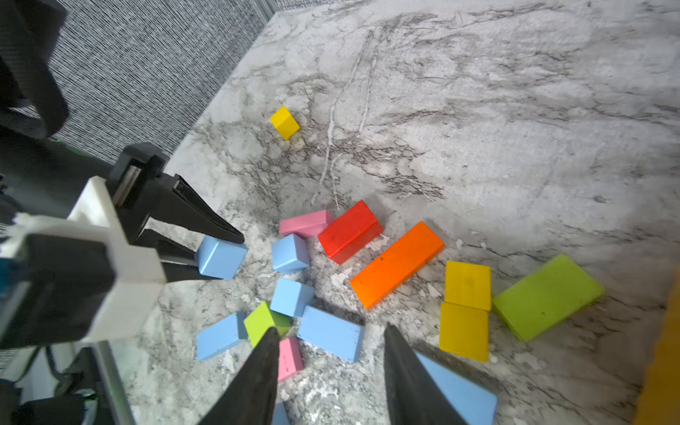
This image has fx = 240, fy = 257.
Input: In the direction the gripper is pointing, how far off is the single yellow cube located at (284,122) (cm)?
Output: Roughly 32.1 centimeters ahead of the tips.
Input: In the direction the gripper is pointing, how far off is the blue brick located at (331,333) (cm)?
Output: Roughly 8.6 centimeters ahead of the tips.
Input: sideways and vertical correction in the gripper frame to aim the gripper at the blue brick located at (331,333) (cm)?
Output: To center the blue brick located at (331,333) on the tool axis, the gripper moves 0.1 centimeters left and 11.0 centimeters down.
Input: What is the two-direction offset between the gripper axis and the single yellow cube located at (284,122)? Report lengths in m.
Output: Move the gripper 0.076 meters left and 0.031 meters up.
